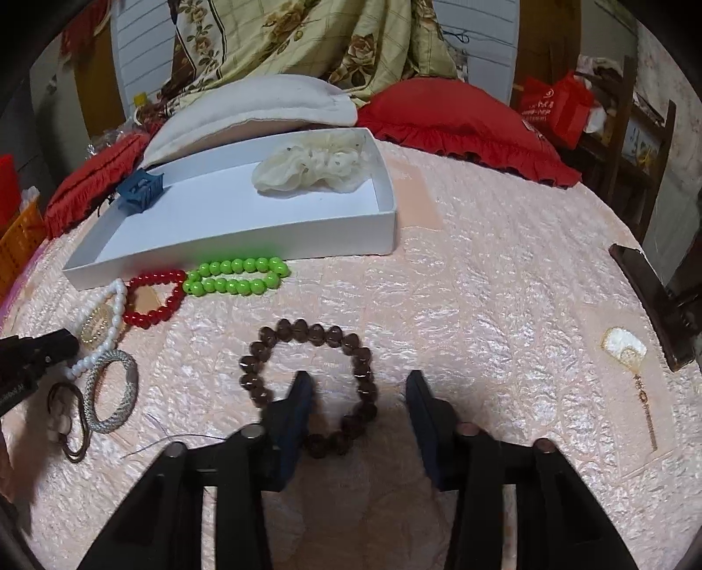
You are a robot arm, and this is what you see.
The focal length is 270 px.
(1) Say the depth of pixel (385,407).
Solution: 0.120 metres
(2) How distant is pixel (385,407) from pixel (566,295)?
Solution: 0.163 metres
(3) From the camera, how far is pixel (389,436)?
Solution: 0.111 metres
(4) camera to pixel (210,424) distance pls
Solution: 0.113 metres
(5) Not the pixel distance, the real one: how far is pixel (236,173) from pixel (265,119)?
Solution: 0.116 metres
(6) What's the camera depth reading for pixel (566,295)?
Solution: 0.159 metres
